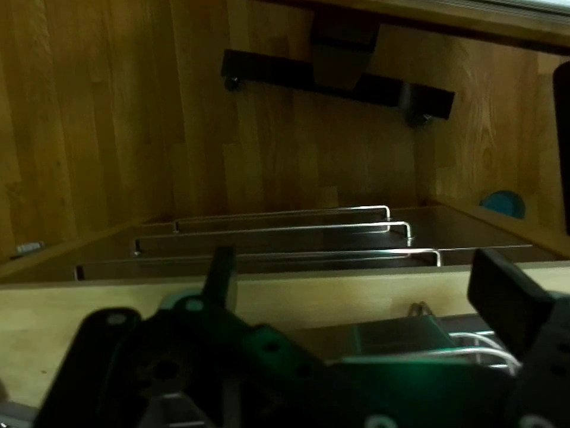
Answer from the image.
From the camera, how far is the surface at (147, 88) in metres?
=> 1.36 metres.
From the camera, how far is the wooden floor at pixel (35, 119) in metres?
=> 1.41 metres.
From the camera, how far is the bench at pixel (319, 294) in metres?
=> 0.44 metres.
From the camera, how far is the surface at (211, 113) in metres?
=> 1.36 metres.
